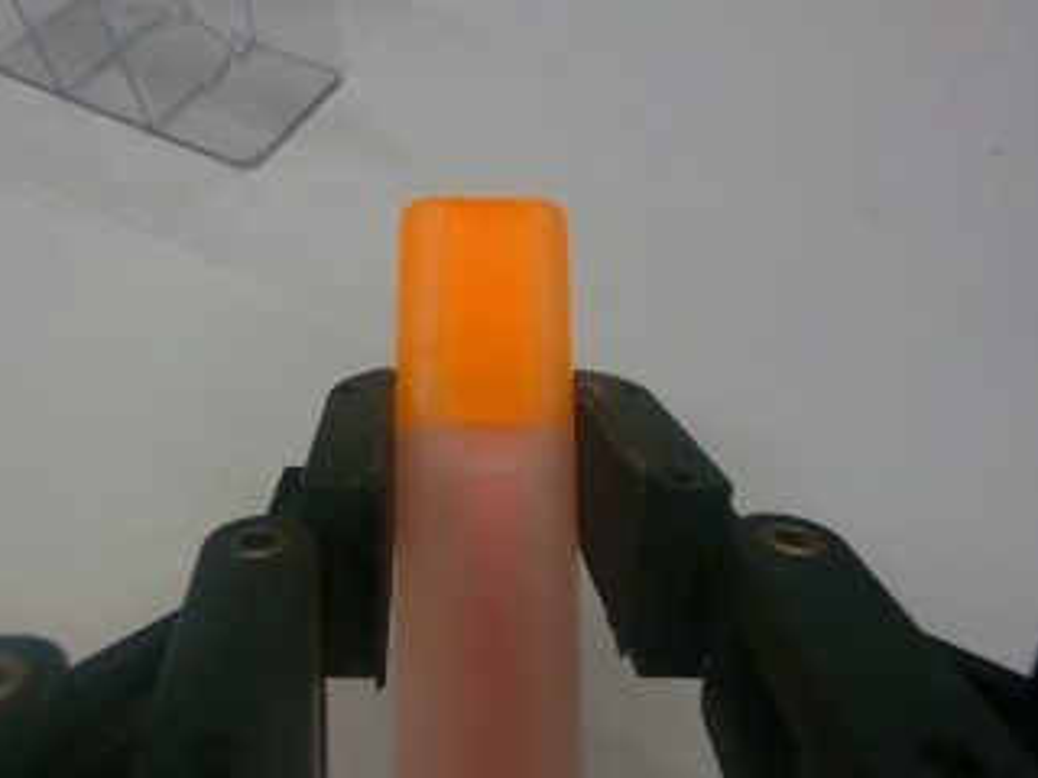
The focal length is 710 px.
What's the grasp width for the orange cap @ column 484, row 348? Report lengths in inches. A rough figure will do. Just about 1 inch.
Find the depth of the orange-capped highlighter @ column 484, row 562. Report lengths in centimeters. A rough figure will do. About 9 centimeters from the camera.
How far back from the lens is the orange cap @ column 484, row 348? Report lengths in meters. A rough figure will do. I'd say 0.10 meters.
